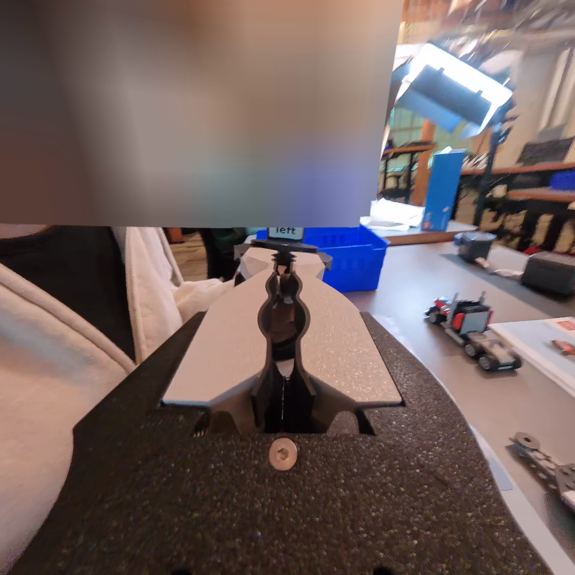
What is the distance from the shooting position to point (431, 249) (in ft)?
2.372

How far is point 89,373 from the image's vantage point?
0.158 meters

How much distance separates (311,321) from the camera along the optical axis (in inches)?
3.56

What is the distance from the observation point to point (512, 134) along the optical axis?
14.217 ft

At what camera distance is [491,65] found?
4.198 metres

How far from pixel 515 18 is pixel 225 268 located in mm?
5746

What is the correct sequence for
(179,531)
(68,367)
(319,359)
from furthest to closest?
(68,367) > (319,359) > (179,531)

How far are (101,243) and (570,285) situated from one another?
693 mm

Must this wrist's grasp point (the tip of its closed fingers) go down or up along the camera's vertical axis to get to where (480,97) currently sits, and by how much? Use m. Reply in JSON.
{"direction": "up", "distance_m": 0.509}

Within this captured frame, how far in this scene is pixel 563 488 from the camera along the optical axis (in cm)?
17.2

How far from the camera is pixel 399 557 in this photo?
0.038 meters

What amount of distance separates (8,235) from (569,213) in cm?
247.3

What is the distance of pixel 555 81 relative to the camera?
3.957 m

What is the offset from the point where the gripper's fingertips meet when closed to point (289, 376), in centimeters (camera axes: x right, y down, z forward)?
(0.4, 12.2, 16.2)

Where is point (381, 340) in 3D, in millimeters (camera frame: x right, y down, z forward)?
(33, 18, 83)

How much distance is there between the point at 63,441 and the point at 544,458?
347mm

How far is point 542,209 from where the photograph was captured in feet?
5.536

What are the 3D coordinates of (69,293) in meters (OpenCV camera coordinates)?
(-0.158, 0.004, 0.175)

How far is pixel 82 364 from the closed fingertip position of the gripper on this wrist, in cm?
14.2

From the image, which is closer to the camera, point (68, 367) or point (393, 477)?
point (393, 477)

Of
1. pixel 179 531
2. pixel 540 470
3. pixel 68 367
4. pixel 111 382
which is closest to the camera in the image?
pixel 179 531

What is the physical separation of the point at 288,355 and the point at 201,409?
0.287 metres

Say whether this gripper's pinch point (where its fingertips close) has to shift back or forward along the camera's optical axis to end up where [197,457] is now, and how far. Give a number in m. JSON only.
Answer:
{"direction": "back", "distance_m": 0.095}

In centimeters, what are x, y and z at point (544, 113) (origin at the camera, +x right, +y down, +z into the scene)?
(443.2, -299.3, 415.4)

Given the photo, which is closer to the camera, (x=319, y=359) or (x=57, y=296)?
(x=319, y=359)

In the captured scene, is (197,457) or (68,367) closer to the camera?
(197,457)

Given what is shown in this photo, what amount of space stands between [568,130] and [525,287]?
19.156ft
